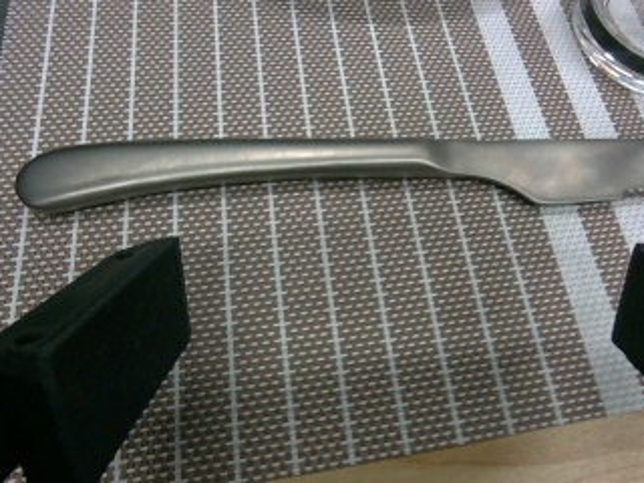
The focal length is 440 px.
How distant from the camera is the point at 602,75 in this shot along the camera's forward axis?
0.140 meters

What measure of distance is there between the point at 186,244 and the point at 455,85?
9.6cm

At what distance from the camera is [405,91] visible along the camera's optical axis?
136mm

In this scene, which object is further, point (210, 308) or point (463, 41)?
point (463, 41)

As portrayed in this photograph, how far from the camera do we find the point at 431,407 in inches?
4.03

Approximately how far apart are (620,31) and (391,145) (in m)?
0.088

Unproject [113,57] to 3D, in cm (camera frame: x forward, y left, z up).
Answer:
(14.1, 6.4, 5.7)

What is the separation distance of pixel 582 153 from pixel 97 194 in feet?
0.444

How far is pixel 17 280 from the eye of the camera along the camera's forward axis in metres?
0.115

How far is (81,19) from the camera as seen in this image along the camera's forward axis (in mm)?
147

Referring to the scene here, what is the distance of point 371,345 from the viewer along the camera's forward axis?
108mm

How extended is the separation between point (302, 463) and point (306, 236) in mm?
55

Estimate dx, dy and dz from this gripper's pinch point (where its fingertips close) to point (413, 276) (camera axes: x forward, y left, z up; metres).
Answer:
(0.002, -0.005, -0.002)

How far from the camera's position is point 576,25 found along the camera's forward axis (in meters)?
0.144

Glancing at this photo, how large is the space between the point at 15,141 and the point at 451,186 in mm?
124

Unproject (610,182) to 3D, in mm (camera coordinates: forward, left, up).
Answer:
(120, -84, 17)

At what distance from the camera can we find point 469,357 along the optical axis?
0.106 meters

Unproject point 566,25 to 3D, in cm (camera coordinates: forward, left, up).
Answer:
(14.8, -8.7, 7.7)

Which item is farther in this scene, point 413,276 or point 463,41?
point 463,41

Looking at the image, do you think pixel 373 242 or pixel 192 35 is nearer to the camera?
pixel 373 242

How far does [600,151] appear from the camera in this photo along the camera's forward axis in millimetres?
122

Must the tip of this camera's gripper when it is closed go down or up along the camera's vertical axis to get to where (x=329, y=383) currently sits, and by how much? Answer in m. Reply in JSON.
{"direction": "down", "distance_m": 0.026}

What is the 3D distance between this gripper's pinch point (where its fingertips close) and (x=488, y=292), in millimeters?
25

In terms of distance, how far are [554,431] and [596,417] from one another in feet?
0.038

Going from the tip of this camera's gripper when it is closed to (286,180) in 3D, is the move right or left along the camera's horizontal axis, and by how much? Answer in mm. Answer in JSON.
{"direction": "left", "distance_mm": 29}
